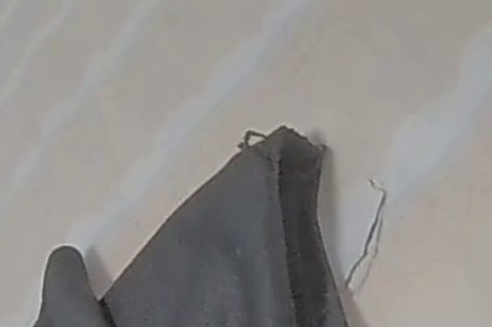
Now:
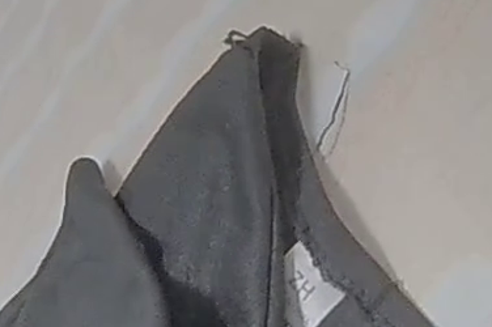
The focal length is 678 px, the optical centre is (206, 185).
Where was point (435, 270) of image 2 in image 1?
out of view
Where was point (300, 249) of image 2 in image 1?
out of view
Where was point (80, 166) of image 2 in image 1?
[61, 255]
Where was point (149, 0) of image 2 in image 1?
[144, 62]
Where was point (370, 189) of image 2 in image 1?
out of view
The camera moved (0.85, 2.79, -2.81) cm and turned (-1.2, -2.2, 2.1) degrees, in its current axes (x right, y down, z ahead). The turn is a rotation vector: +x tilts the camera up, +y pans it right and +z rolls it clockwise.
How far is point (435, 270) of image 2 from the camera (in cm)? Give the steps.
Match in image 1: out of view, so can't triangulate
Estimated depth ≈ 14.1 cm
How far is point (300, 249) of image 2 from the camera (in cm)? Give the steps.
Match in image 1: out of view, so can't triangulate
Estimated depth ≈ 16.2 cm
